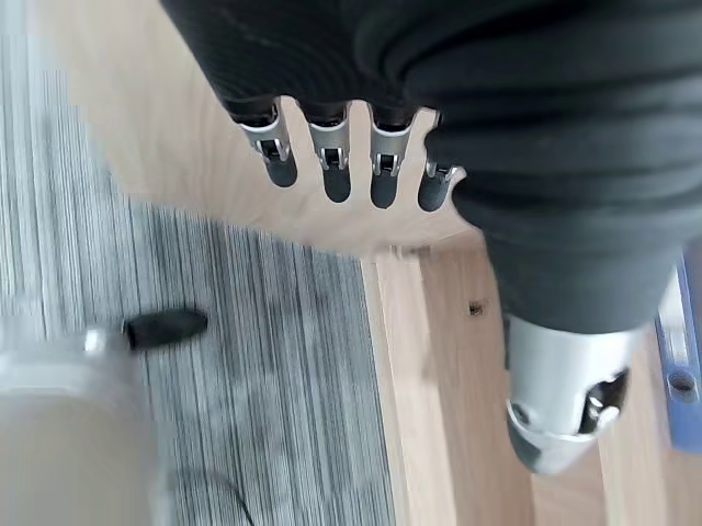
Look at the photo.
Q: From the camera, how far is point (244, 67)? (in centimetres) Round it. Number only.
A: 7
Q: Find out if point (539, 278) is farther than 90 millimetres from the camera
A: no
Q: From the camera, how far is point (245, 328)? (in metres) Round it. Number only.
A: 0.63
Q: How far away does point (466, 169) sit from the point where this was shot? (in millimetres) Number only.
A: 61
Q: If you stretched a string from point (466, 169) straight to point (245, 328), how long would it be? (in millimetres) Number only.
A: 618
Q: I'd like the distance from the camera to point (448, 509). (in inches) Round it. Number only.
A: 27
